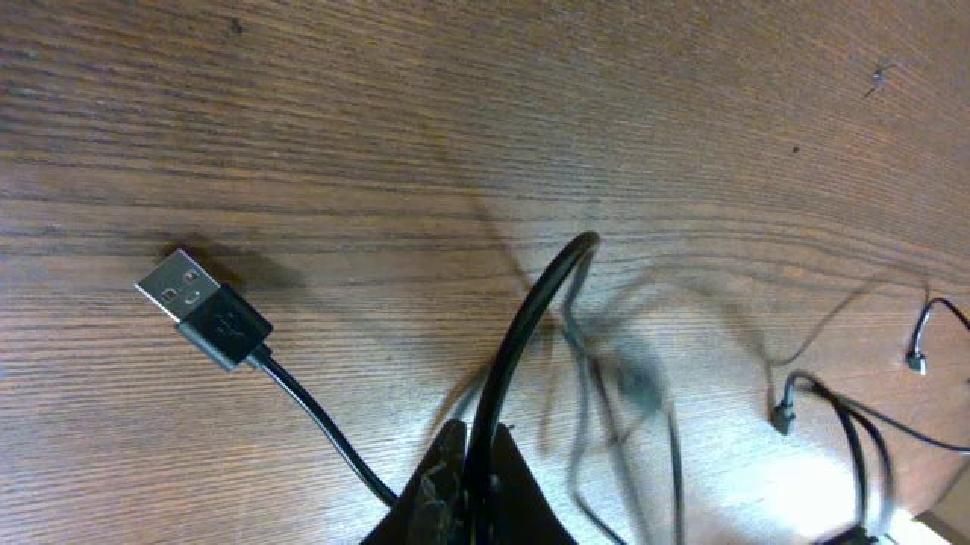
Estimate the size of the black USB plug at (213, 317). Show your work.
Physical size: about 3.4 cm
Edges: (156, 266), (261, 360)
Size in pixels = sqrt((261 - 156)^2 + (360 - 266)^2) = 141 px
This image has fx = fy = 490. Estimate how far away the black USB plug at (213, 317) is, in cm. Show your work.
Depth = focal length * physical size / size in pixels = 490 * 3.4 / 141 = 11.8 cm
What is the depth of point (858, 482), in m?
0.50
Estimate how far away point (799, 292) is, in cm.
26.4
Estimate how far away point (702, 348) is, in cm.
24.2
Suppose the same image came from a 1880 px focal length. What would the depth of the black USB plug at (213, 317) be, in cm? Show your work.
Depth = focal length * physical size / size in pixels = 1880 * 3.4 / 141 = 45.3 cm
